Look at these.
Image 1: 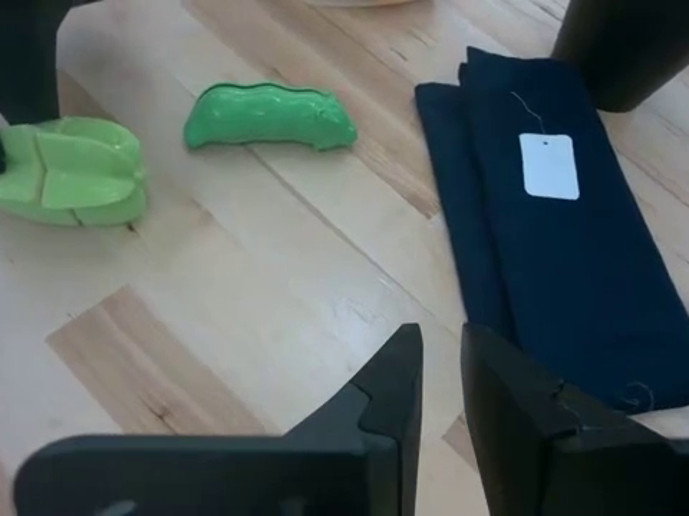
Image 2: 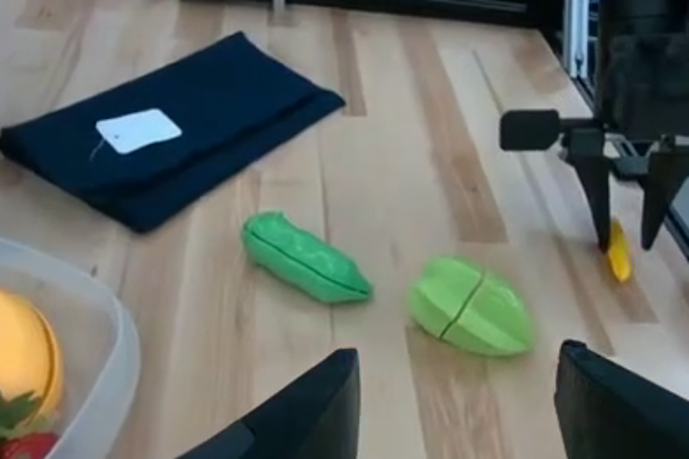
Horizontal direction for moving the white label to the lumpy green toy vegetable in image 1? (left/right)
left
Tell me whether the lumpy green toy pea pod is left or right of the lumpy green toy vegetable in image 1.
right
